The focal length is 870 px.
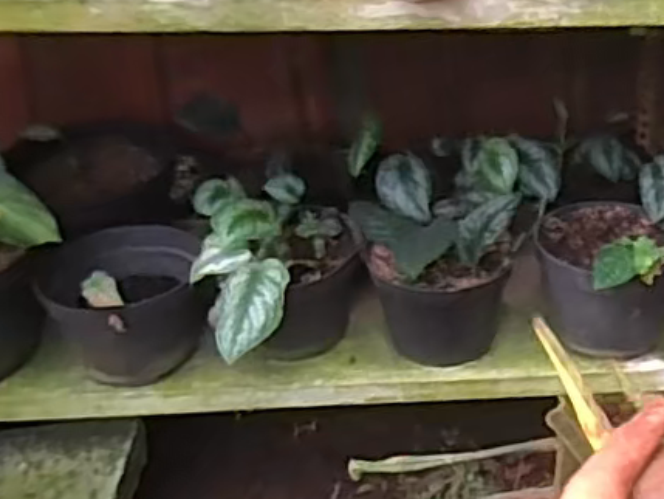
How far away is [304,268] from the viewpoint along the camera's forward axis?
1.008m

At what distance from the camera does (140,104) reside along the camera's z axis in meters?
1.365

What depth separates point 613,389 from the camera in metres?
0.963

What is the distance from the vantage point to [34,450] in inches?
44.10

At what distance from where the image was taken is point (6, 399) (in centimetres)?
107.5

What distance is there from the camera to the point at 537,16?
754 mm

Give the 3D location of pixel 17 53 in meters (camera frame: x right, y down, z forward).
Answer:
(-0.421, -0.277, 1.289)

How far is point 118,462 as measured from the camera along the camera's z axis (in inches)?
42.74

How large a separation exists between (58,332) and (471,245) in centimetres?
48.3

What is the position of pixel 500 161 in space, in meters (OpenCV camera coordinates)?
(0.201, -0.103, 0.989)

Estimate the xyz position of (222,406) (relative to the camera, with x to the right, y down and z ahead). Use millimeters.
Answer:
(-109, 168, 996)

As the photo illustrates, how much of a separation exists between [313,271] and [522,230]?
0.245m

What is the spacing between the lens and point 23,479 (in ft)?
3.517

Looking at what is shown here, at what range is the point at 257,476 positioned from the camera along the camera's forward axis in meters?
1.297
